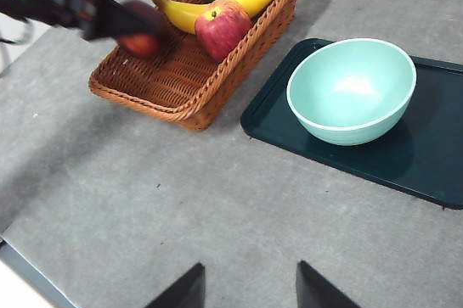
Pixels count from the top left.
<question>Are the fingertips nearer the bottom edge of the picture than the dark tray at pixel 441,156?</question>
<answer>Yes.</answer>
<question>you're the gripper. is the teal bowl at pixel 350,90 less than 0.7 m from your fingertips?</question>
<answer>Yes.</answer>
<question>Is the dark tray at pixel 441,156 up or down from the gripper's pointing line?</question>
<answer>Shift down.</answer>
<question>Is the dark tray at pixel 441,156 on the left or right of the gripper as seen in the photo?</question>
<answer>My answer: right.</answer>
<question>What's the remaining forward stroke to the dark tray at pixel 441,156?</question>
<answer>Something like 24.0 cm.</answer>
